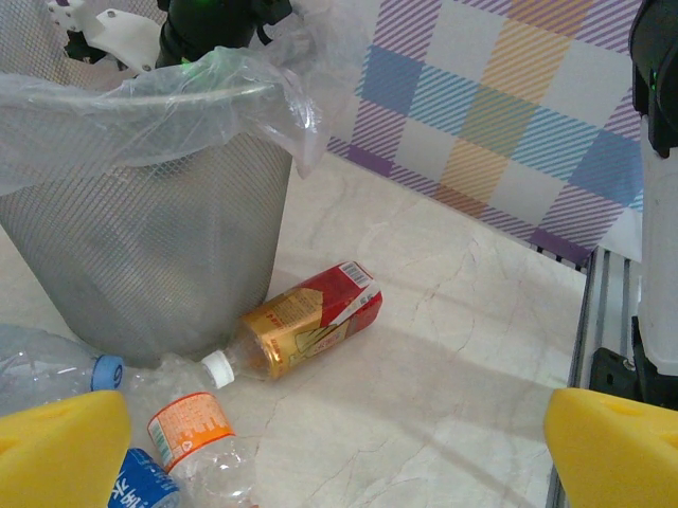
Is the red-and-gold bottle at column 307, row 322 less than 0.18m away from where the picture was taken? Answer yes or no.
no
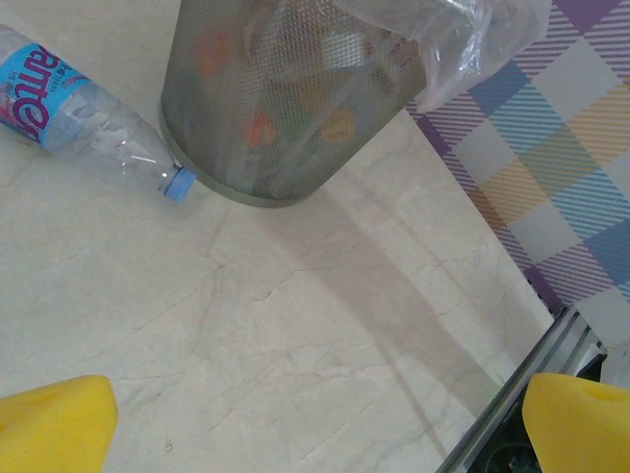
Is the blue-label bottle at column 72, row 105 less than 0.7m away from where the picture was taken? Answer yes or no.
yes
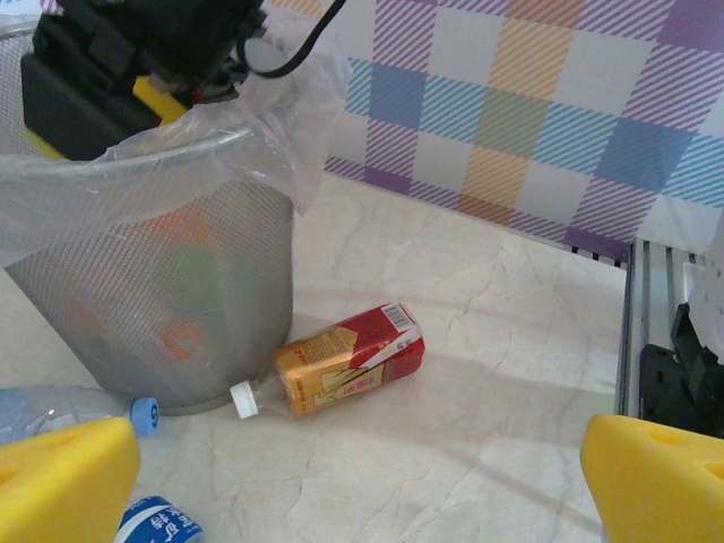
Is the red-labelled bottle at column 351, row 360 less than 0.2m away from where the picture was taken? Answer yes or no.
no
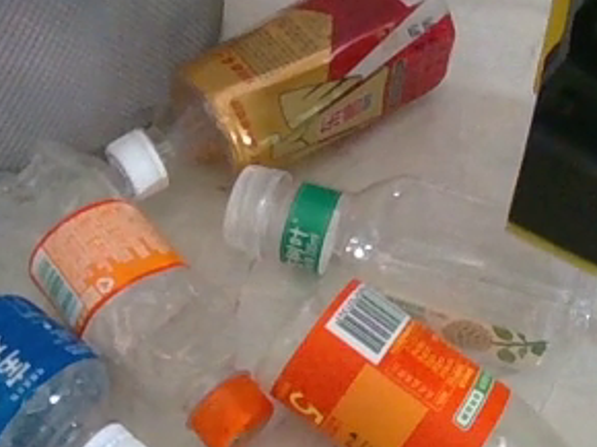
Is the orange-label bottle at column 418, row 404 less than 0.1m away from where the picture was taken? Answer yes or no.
no
